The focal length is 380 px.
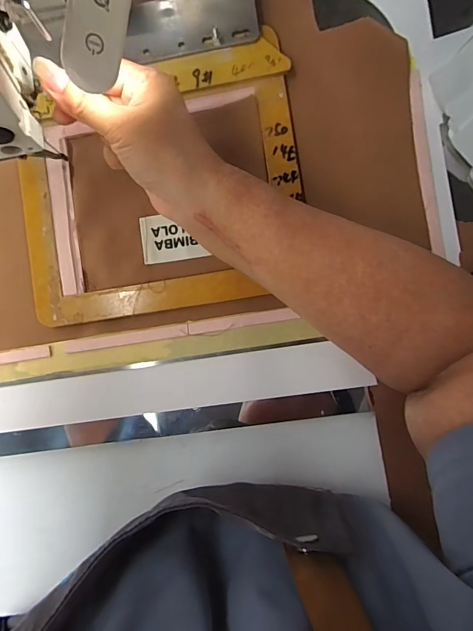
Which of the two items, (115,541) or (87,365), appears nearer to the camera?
(115,541)

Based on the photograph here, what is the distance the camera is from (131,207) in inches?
13.12

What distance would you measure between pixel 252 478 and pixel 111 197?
0.28 metres

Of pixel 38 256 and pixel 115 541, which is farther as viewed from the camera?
pixel 38 256

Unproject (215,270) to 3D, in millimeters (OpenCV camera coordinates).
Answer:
(-18, -38, 319)

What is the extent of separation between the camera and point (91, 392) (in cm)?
36.5

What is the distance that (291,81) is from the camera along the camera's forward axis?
1.076 feet

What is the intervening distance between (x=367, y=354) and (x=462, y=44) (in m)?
0.27

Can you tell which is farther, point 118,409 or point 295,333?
point 118,409

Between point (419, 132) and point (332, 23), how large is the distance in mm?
121

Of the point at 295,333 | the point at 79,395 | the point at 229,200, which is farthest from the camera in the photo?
the point at 79,395

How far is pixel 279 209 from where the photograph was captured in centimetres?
24.4

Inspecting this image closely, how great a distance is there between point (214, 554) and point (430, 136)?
35.7cm

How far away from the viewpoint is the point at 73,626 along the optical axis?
0.21m

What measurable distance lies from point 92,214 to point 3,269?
0.09m

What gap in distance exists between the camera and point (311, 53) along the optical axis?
0.32m

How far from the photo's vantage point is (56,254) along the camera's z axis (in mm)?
332

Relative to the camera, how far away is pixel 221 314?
32.3 cm

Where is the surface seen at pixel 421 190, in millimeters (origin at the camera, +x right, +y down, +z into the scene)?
(152, -103, 313)

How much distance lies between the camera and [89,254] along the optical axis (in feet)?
1.09

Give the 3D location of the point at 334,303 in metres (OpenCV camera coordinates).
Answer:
(0.063, -0.008, 0.246)

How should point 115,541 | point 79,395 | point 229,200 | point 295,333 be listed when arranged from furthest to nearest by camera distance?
point 79,395 → point 295,333 → point 229,200 → point 115,541
